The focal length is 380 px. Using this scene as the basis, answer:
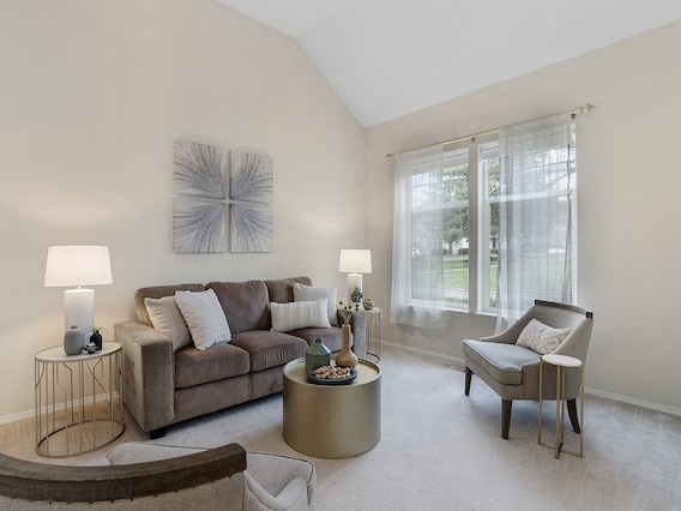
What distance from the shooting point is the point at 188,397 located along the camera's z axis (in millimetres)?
2529

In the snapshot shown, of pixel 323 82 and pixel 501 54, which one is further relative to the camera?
pixel 323 82

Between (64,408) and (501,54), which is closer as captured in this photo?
(64,408)

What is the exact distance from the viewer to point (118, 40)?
3029 mm

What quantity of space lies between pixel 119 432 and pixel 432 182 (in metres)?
3.72

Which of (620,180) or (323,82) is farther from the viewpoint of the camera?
(323,82)

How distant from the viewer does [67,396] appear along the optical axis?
2823mm

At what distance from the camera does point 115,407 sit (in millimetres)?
2926

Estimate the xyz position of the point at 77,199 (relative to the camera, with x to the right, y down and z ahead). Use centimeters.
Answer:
(-203, -43, 285)

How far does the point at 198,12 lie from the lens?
3.50 m

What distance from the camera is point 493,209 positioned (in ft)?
13.3

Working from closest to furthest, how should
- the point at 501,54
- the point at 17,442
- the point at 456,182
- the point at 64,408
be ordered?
the point at 17,442
the point at 64,408
the point at 501,54
the point at 456,182

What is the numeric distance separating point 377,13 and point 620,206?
9.24 ft

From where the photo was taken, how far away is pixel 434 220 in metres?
4.33

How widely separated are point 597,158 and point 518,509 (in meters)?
2.84

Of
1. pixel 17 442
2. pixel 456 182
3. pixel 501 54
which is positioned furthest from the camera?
pixel 456 182

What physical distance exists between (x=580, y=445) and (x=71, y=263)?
3.35m

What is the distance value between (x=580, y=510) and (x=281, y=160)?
3.74 meters

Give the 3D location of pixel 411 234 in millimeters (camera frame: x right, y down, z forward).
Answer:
(842, -250, 4548)

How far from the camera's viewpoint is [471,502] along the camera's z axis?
1874mm

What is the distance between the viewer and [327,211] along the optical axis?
15.5 feet

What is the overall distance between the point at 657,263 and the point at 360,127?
352 centimetres

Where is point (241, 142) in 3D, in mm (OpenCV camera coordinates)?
(-1017, -1162, 3856)
